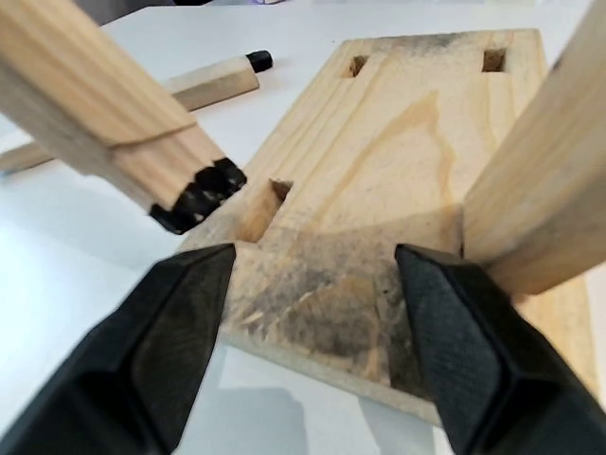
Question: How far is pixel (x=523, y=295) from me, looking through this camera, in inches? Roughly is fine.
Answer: 3 inches

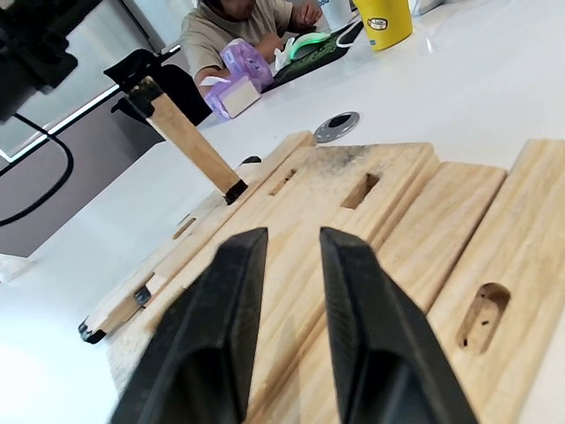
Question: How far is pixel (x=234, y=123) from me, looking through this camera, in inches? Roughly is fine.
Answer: 24 inches

